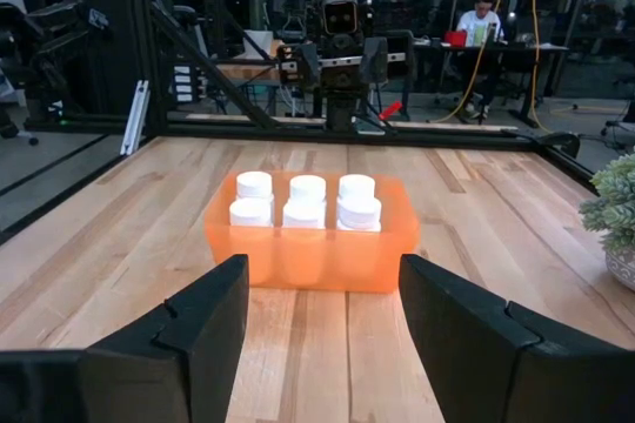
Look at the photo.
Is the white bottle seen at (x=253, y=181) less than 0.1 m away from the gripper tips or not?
No.
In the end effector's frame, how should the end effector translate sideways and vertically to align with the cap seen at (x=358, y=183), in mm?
Right by 46 mm, down by 46 mm.
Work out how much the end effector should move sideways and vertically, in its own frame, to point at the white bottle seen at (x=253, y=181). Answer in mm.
Left by 50 mm, down by 41 mm.
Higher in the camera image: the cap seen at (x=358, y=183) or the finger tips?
The cap seen at (x=358, y=183).
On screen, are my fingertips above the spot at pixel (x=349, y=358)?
Yes.
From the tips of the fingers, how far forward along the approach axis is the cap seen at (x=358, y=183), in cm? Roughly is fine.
25 cm.
